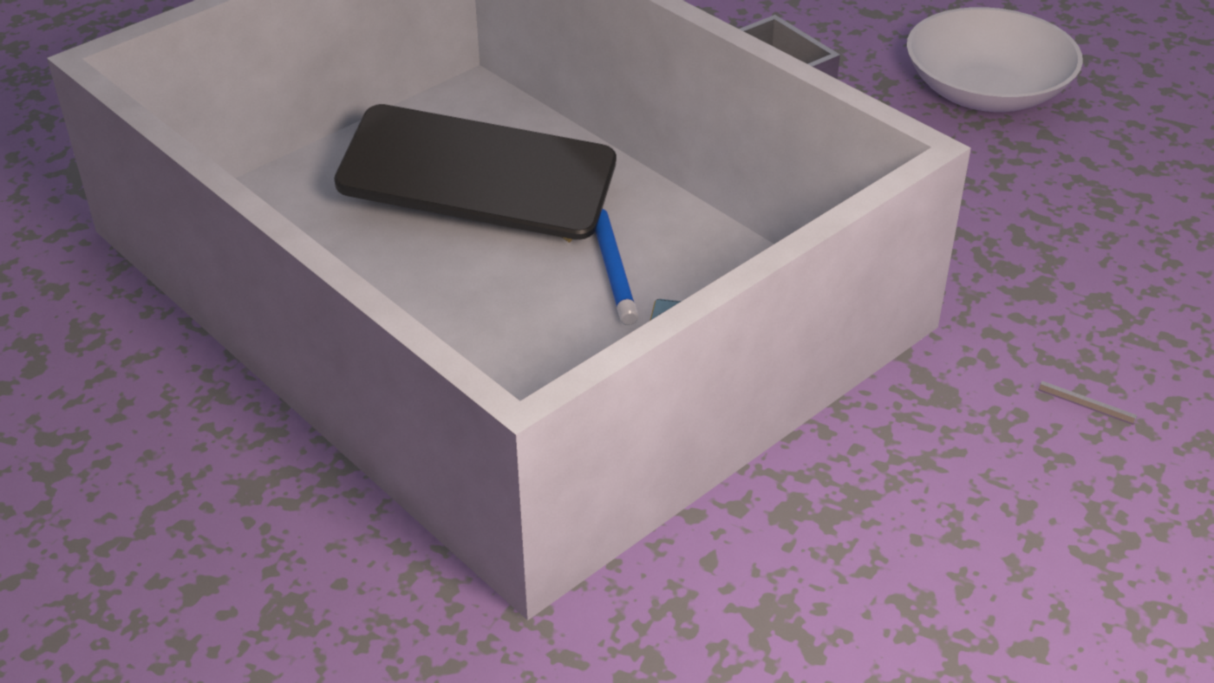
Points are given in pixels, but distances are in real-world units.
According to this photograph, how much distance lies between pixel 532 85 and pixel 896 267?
1.103 ft

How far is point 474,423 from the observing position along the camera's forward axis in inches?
25.43

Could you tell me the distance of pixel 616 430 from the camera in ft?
2.208

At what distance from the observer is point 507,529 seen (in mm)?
671

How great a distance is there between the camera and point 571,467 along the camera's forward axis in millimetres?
663

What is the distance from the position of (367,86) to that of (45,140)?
0.212m

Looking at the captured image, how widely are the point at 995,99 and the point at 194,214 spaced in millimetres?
506

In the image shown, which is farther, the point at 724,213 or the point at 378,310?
the point at 724,213

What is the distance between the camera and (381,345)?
681 mm

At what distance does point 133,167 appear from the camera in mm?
818

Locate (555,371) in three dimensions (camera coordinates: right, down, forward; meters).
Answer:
(-0.028, 0.016, 0.822)

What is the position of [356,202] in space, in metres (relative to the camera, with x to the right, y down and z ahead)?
(-0.153, -0.085, 0.938)

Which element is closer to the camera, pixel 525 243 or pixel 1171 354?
pixel 1171 354

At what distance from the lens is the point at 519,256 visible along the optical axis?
2.942 feet

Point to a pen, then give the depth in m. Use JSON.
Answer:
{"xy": [616, 270], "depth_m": 0.870}

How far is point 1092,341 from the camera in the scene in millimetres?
843

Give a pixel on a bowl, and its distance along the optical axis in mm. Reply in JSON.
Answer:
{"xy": [993, 58], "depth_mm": 1056}

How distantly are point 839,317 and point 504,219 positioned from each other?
0.228 meters

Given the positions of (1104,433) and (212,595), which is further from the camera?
(1104,433)
